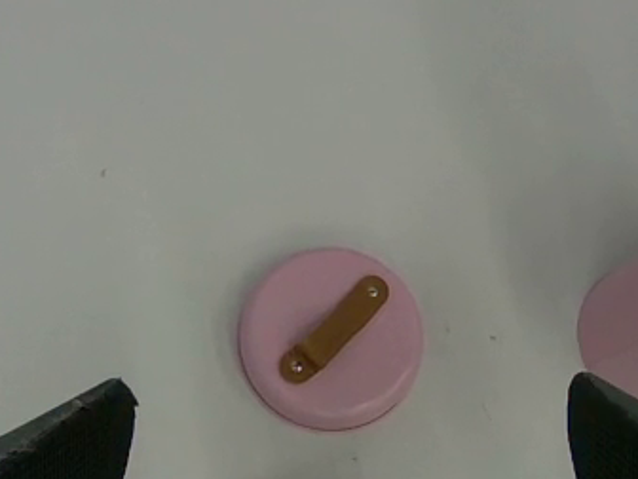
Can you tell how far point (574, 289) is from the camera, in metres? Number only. 0.48
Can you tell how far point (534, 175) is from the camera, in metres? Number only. 0.51
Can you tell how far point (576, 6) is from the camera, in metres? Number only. 0.57
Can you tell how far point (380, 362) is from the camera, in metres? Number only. 0.42
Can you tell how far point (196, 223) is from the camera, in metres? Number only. 0.46
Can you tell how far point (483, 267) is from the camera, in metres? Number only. 0.47
